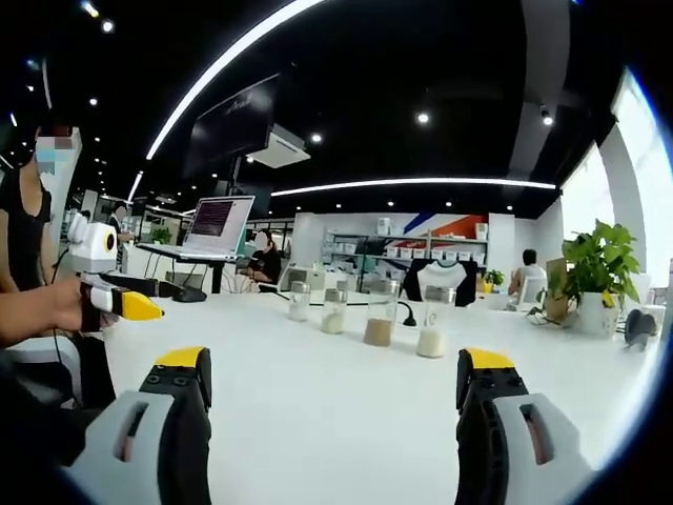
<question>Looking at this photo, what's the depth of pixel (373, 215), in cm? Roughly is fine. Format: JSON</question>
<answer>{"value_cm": 576}</answer>
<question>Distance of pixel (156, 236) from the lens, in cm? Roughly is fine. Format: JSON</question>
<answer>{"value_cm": 228}</answer>
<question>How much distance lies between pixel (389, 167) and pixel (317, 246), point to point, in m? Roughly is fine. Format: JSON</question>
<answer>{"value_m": 2.91}</answer>
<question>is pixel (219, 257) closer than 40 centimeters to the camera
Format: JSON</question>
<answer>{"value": false}</answer>
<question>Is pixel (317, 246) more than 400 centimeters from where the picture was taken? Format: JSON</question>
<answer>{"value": true}</answer>
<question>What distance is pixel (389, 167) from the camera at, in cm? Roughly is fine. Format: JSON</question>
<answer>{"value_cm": 407}</answer>
